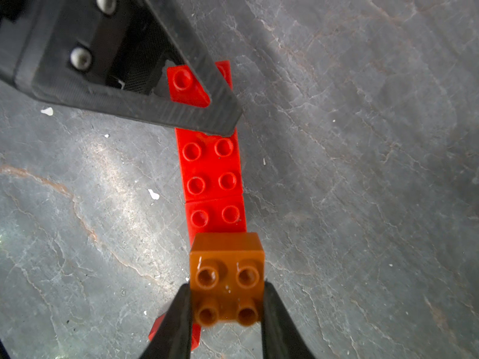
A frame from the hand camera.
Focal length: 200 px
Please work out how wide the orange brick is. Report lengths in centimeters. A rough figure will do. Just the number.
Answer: 3
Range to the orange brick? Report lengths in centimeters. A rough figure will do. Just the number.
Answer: 8
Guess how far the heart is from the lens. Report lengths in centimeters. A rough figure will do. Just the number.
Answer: 10
